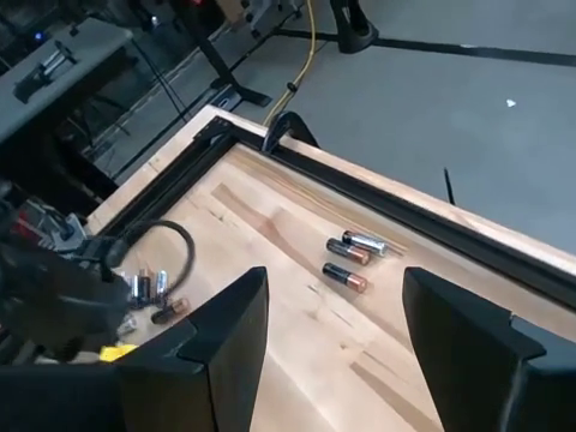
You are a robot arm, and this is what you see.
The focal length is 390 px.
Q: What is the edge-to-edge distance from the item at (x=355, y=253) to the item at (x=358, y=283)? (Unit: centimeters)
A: 1.2 cm
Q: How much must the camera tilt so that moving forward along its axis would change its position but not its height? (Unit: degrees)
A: 43°
